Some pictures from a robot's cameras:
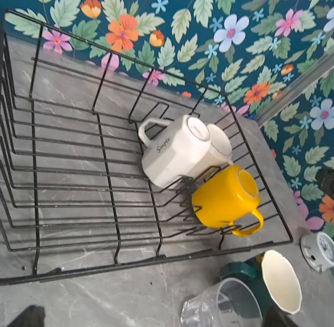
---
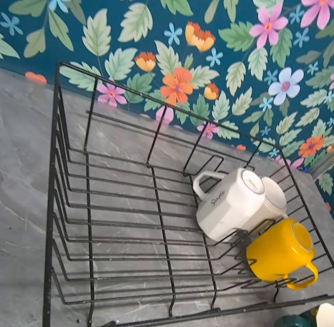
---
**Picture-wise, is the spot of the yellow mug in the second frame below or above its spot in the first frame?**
below

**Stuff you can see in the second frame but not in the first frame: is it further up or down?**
up

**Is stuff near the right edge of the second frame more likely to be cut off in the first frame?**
no

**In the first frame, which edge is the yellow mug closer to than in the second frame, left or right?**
left

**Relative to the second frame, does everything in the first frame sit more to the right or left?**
left

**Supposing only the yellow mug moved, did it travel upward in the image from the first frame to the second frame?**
no

